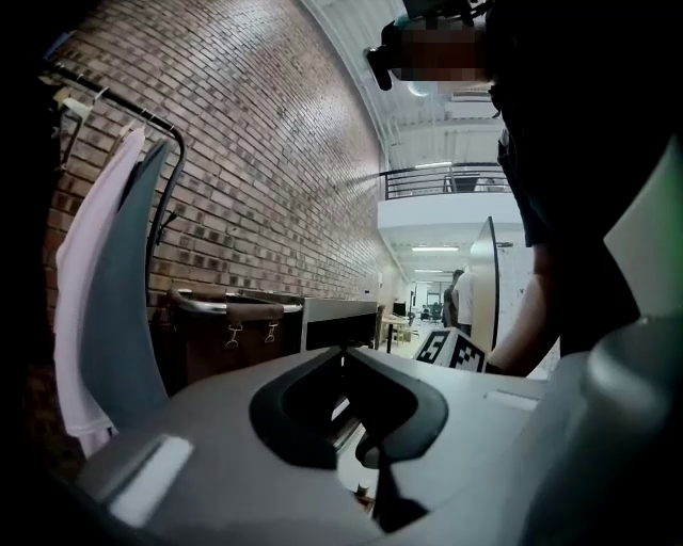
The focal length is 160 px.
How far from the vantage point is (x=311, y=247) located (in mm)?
1272

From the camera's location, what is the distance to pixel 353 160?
2.070 m

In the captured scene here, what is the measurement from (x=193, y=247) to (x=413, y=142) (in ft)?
18.102

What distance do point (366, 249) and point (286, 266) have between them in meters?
1.738

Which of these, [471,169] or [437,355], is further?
[471,169]

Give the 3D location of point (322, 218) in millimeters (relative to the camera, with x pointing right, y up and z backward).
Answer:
(-166, 480, -1415)

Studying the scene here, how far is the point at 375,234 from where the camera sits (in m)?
3.008

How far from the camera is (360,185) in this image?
7.479ft

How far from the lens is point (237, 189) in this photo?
69.2 cm

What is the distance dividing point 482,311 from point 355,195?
2.085m

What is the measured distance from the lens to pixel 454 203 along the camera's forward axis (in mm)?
2527

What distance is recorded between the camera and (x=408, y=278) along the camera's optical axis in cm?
568.9

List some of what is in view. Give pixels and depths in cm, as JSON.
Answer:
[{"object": "brick wall", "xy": [267, 160], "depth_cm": 83.1}]

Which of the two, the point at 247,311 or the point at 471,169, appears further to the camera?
the point at 471,169

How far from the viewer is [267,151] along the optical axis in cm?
82.1

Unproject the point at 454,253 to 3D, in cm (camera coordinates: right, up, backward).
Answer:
(322.2, 50.4, -404.1)

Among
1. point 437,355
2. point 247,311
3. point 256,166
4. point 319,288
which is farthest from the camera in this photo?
point 319,288

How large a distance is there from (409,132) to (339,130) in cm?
333.4
